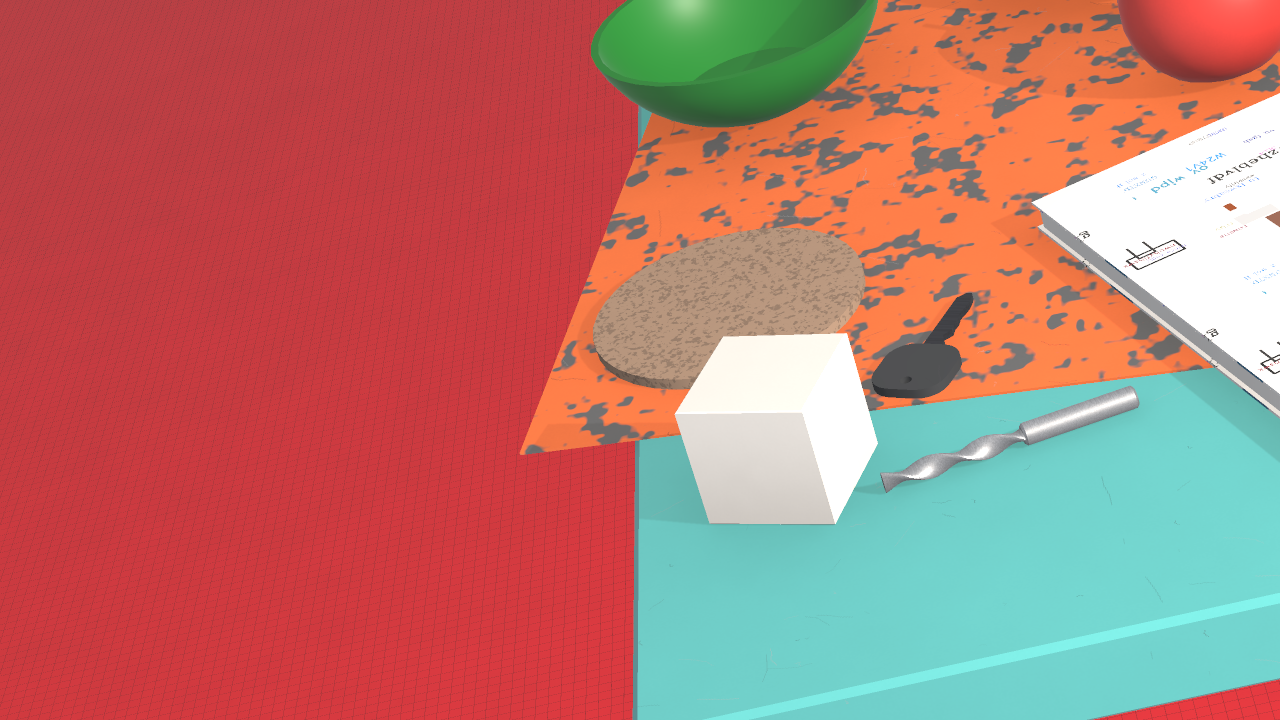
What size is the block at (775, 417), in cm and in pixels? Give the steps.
Physical span: about 5.8 cm
Edges: (773, 335), (779, 523)
Span in the image = sqrt((779 - 773)^2 + (523 - 335)^2) = 188 px
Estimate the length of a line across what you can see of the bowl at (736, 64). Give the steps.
Physical span: about 9.8 cm
Edges: (595, 64), (848, 64)
Span in the image = 848 - 595 = 253 px
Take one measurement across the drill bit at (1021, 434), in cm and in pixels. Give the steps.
Physical span: about 8.2 cm
Edges: (883, 482), (1137, 395)
Span in the image = sqrt((1137 - 883)^2 + (482 - 395)^2) = 268 px
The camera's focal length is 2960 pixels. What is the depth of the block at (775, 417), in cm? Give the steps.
Depth = focal length * physical span / span in the image = 2960 * 5.8 / 188 = 91.3 cm
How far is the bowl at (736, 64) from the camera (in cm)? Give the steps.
Depth = focal length * physical span / span in the image = 2960 * 9.8 / 253 = 114.7 cm
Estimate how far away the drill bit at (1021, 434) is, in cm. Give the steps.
Depth = focal length * physical span / span in the image = 2960 * 8.2 / 268 = 90.6 cm
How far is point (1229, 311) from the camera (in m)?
0.911
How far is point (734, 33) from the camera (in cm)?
118.7
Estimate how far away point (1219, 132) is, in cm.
100.8
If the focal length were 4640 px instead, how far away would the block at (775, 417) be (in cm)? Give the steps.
Depth = focal length * physical span / span in the image = 4640 * 5.8 / 188 = 143.1 cm
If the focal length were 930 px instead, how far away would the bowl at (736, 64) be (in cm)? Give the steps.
Depth = focal length * physical span / span in the image = 930 * 9.8 / 253 = 36.0 cm
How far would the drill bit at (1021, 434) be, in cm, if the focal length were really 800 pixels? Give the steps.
Depth = focal length * physical span / span in the image = 800 * 8.2 / 268 = 24.5 cm
